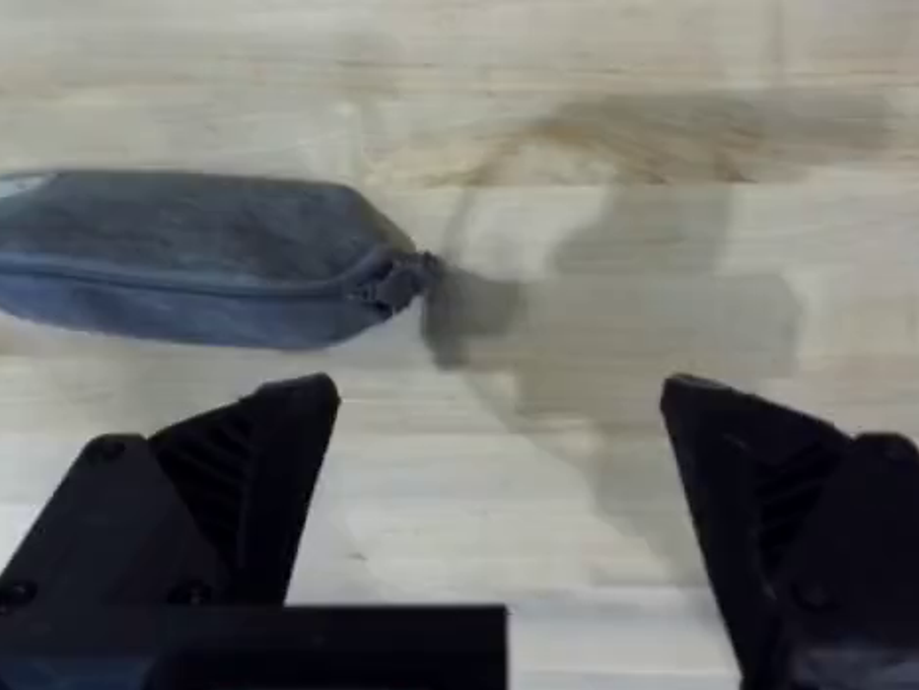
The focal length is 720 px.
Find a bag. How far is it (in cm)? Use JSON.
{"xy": [182, 257], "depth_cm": 31.4}
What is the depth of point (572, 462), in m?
0.40
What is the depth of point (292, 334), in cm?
34.9
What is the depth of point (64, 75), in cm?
38.6
